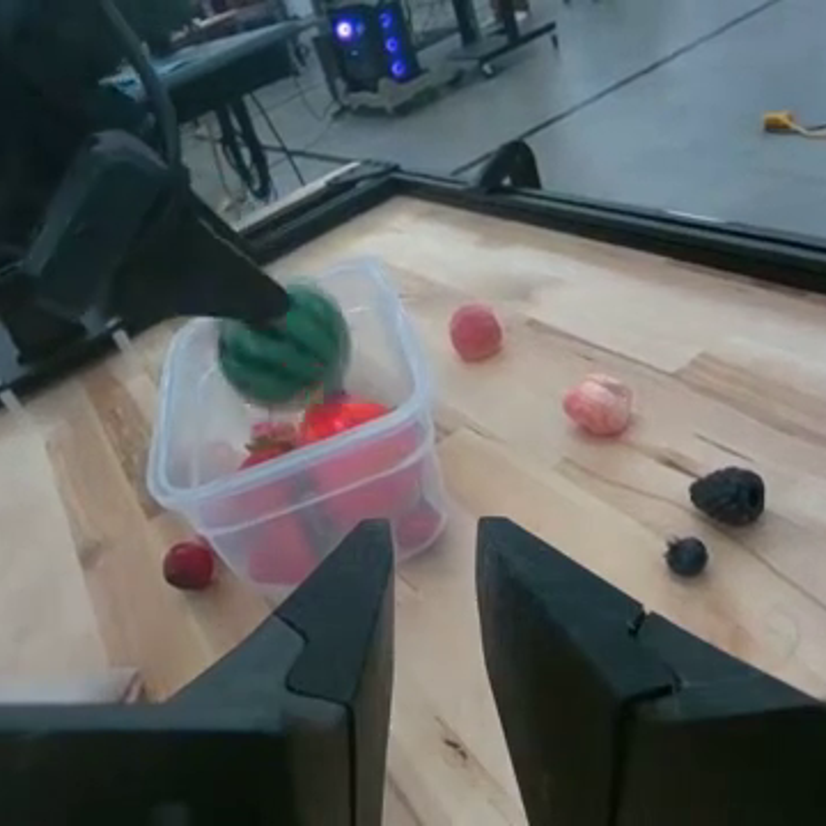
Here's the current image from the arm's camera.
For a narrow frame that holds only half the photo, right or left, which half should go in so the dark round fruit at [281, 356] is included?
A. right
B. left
B
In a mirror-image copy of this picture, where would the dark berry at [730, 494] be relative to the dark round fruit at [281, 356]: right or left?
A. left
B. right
A
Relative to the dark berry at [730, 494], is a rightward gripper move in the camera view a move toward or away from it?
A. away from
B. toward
B
